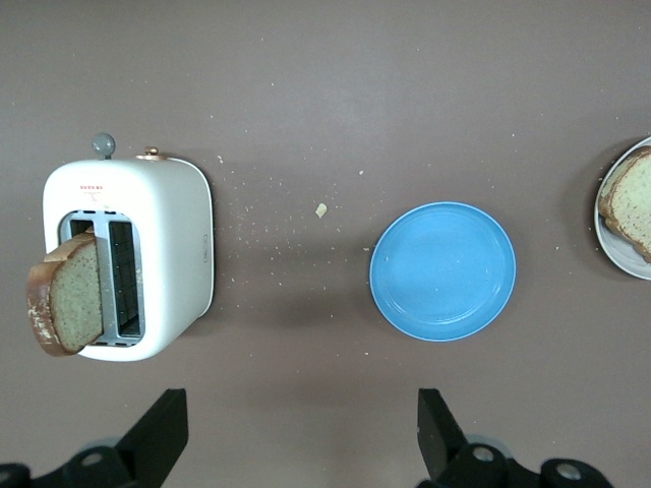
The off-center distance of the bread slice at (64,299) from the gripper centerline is 23.8 centimetres left.
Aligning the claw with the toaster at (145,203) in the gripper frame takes 17.7 centimetres left and 8.7 centimetres up.
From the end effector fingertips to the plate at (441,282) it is 43.3 centimetres.
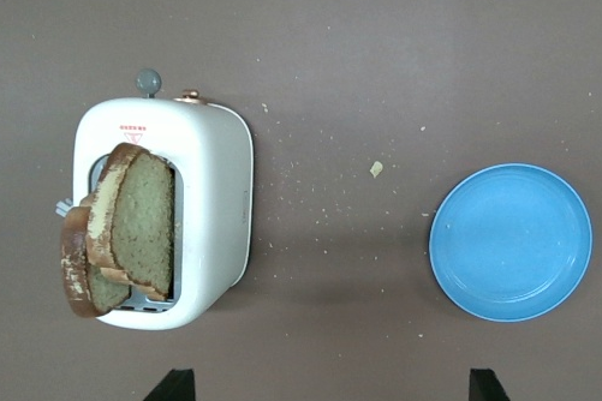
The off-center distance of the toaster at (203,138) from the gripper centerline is 13.9 centimetres left.
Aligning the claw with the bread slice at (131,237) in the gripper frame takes 17.7 centimetres left and 1.6 centimetres up.
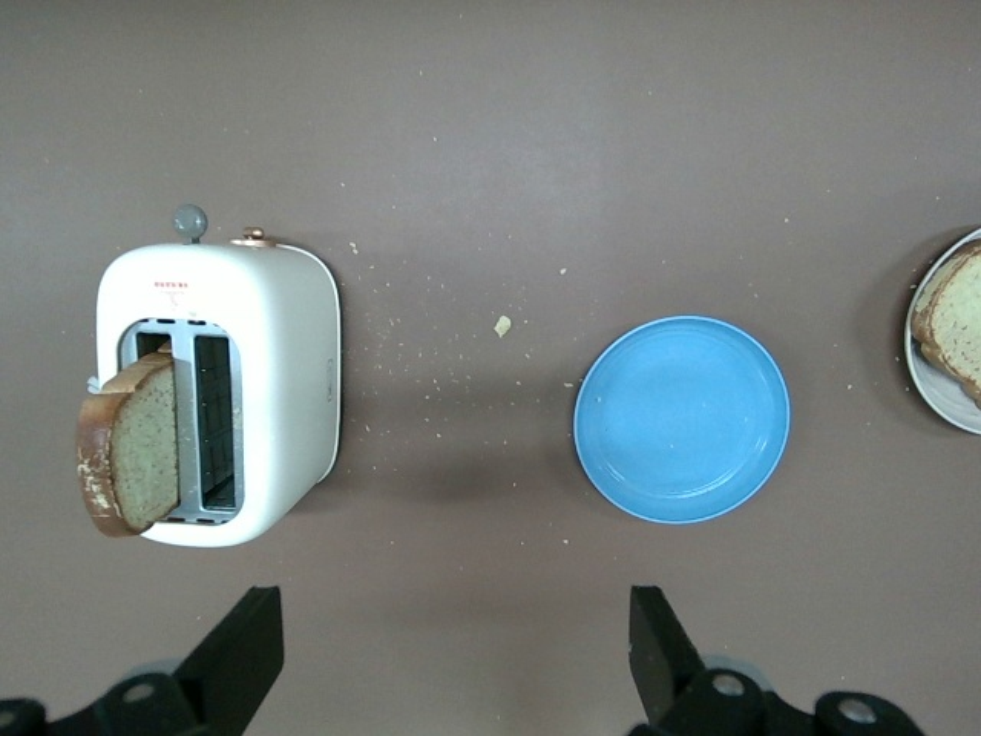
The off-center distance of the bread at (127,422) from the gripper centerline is 21.8 centimetres left.
